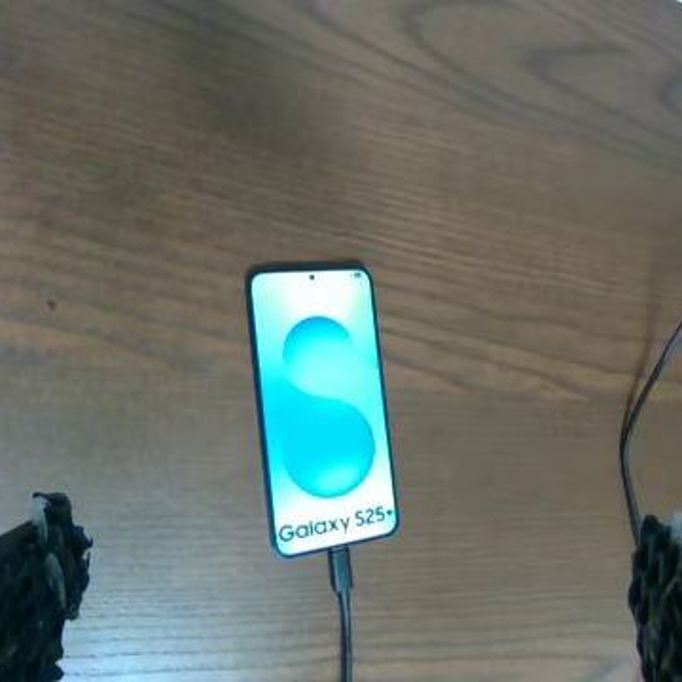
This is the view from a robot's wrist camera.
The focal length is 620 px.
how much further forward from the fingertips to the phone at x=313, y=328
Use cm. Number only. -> 24.4
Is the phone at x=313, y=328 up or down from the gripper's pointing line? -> down
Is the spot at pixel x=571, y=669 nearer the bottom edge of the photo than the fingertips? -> yes
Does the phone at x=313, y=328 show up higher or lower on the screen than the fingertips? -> higher
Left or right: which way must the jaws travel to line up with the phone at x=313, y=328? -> left
